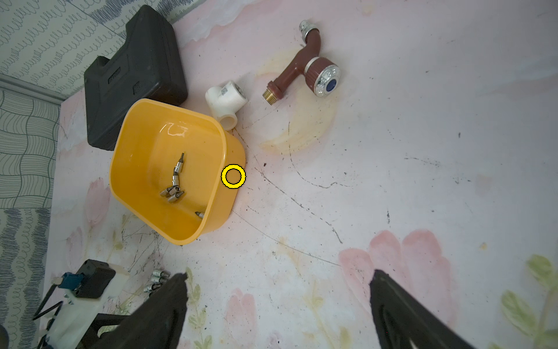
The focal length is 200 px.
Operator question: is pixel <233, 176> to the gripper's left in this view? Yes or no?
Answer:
Yes
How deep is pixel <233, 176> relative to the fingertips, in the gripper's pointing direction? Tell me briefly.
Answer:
Approx. 0.17 meters.
